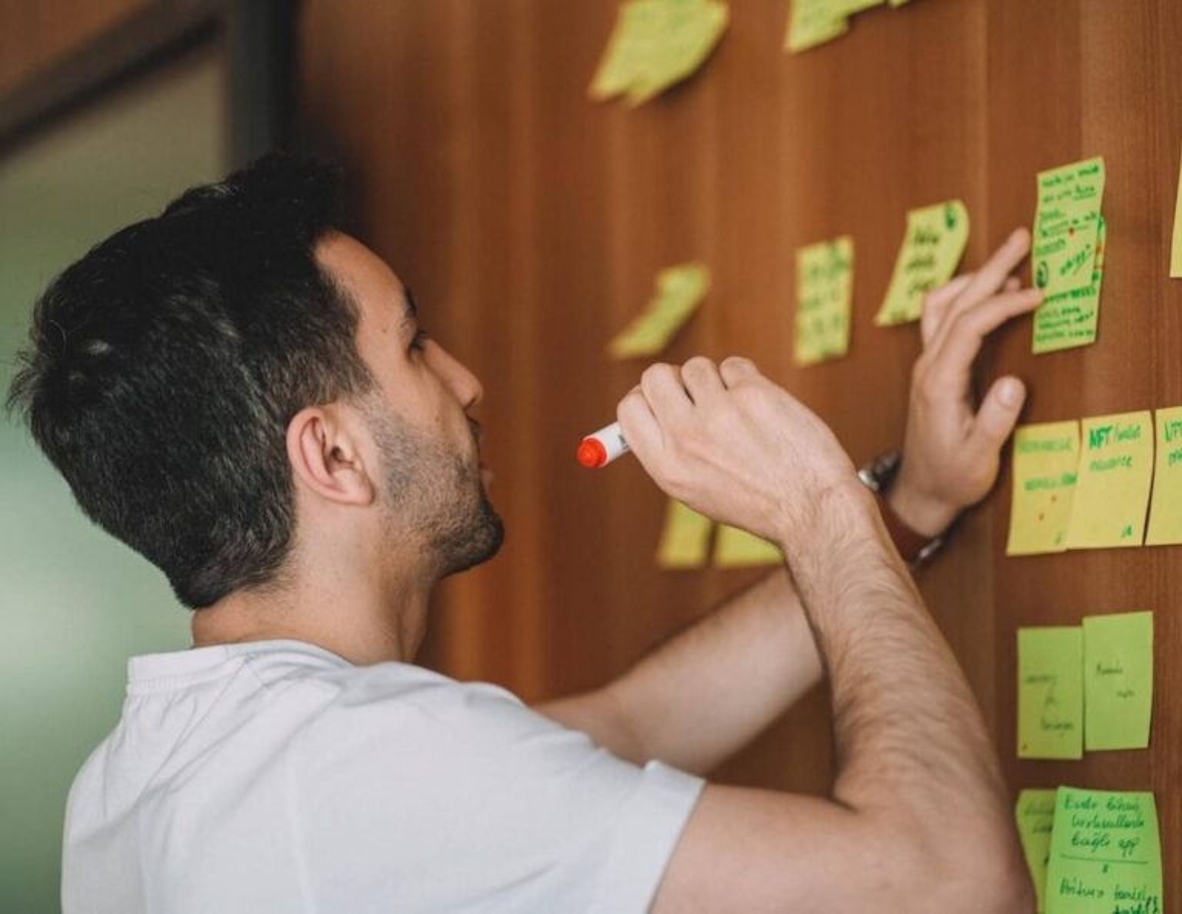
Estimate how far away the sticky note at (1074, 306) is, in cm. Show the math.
Edges: (1100, 215), (1088, 345)
Actual size ≈ 7.5 cm
Size in pixels = √((1100 − 1088)² + (345 − 215)²) = 131 px
Focal length ≈ 2670 px
Distance = focal length × actual size / size in pixels = 2670 × 7.5 / 131 = 152.9 cm
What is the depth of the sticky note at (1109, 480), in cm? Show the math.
Edges: (1123, 413), (1105, 548)
Actual size ≈ 7.7 cm
Size in pixels = √((1123 − 1105)² + (548 − 413)²) = 136 px
Distance = focal length × actual size / size in pixels = 2670 × 7.7 / 136 = 151.2 cm
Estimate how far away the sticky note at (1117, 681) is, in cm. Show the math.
Edges: (1118, 613), (1117, 750)
Actual size ≈ 7.7 cm
Size in pixels = √((1118 − 1117)² + (750 − 613)²) = 137 px
Distance = focal length × actual size / size in pixels = 2670 × 7.7 / 137 = 150.1 cm
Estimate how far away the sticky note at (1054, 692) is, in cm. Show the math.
Edges: (1050, 627), (1050, 760)
Actual size ≈ 7.7 cm
Size in pixels = 760 − 627 = 133 px
Distance = focal length × actual size / size in pixels = 2670 × 7.7 / 133 = 154.6 cm
